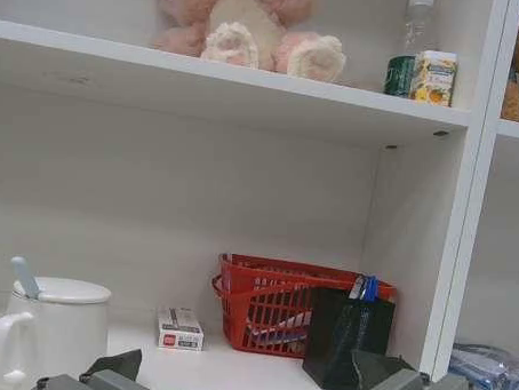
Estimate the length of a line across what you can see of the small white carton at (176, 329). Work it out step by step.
Real size ≈ 5.7 cm
Opposite edges: (159, 329), (200, 329)
Size in the image = 200 − 159 = 41 px
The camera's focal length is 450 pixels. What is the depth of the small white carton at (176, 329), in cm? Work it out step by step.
Distance = focal length × real size ÷ size in the image = 450 × 5.7 ÷ 41 = 62.6 cm
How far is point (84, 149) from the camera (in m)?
0.714
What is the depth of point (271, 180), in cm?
75.1
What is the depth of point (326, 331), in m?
0.527
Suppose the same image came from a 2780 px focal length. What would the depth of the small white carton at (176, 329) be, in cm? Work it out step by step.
Distance = focal length × real size ÷ size in the image = 2780 × 5.7 ÷ 41 = 386.5 cm
